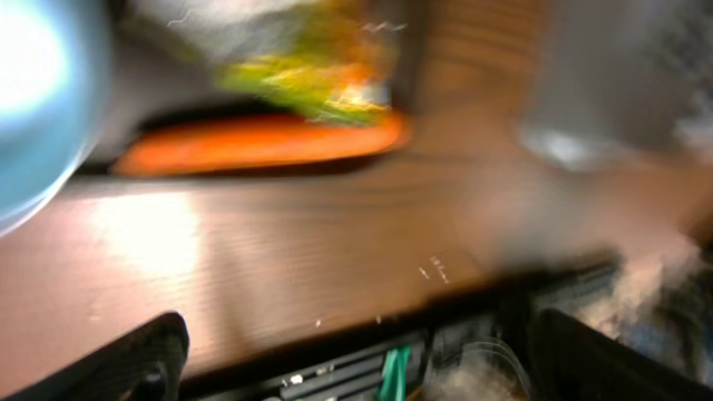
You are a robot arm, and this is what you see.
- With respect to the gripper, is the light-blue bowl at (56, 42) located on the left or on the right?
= left
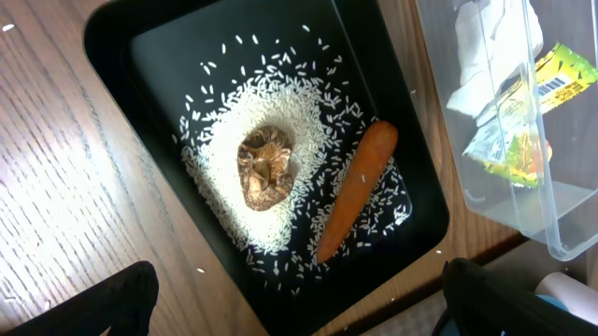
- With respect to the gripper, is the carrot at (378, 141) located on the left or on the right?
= right
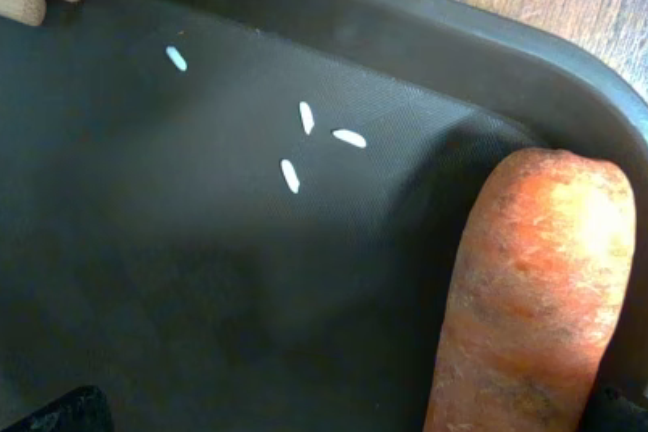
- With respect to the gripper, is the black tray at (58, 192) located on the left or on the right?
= left
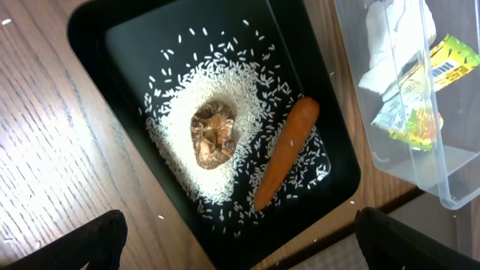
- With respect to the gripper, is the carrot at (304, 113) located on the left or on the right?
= right
